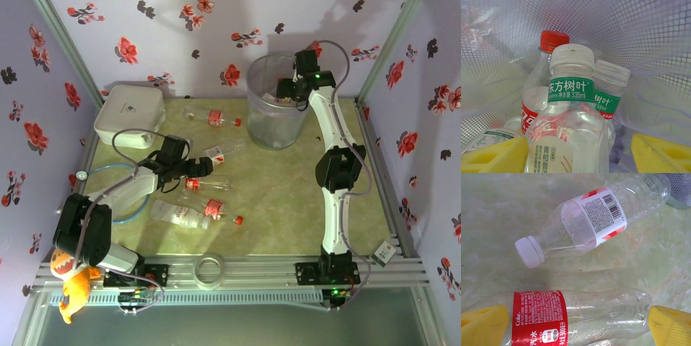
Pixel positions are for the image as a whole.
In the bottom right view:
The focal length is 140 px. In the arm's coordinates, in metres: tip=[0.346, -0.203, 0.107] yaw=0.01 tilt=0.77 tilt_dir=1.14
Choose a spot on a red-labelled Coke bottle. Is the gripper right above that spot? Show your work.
Red-labelled Coke bottle: at (568, 313)
Going straight down, the gripper lands at: (560, 297)
Offset right in the picture ≈ 0.006 m
Offset up in the picture ≈ -0.014 m
Picture right, in the arm's axes = (cos(yaw), sin(yaw)) = (cos(0.01), sin(0.01)) = (1.000, 0.010)
Picture up, in the arm's axes = (-sin(yaw), cos(yaw)) = (-0.010, 1.000)
Move = offset right × picture right + offset up × picture up = 0.006 × (1.000, 0.010) + (-0.014) × (-0.010, 1.000) = (0.006, -0.014) m
Target = tip + move = (0.346, -0.203) + (0.006, -0.014) = (0.352, -0.217) m
Length of the move = √(0.006² + (-0.014)²) = 0.015 m
Lined up (within 0.02 m)? 0.015 < 0.02, so yes
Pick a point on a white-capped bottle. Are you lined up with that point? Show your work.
White-capped bottle: at (597, 220)
Going straight down, the gripper lands at: (560, 297)
Offset right in the picture ≈ 0.034 m
Offset up in the picture ≈ 0.079 m
Picture right, in the arm's axes = (cos(yaw), sin(yaw)) = (cos(0.01), sin(0.01)) = (1.000, 0.010)
Picture up, in the arm's axes = (-sin(yaw), cos(yaw)) = (-0.010, 1.000)
Move = offset right × picture right + offset up × picture up = 0.034 × (1.000, 0.010) + 0.079 × (-0.010, 1.000) = (0.033, 0.079) m
Target = tip + move = (0.346, -0.203) + (0.033, 0.079) = (0.379, -0.124) m
Length of the move = √(0.033² + 0.079²) = 0.086 m
Lined up (within 0.02 m)? 0.086 ≥ 0.02, so no
